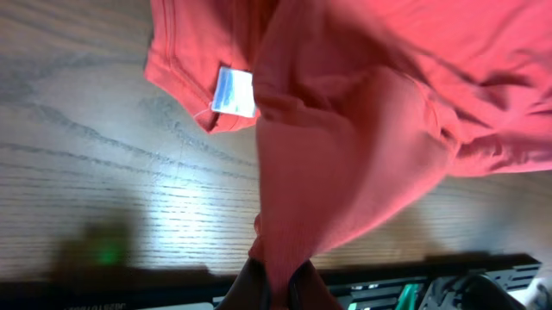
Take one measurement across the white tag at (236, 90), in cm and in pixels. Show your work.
True size ≈ 3.2 cm
Edges: (232, 113), (240, 71)
Size in the image = √((240 - 232)² + (113 - 71)²) = 43 px
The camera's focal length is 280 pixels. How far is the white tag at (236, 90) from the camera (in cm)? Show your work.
Distance from the camera = focal length × true size / size in the image = 280 × 3.2 / 43 = 20.8 cm
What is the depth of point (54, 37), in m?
0.173
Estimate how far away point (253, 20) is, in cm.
19.4
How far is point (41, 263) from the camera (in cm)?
21.9
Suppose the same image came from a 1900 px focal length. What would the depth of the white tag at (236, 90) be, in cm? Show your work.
Distance from the camera = focal length × true size / size in the image = 1900 × 3.2 / 43 = 141.4 cm
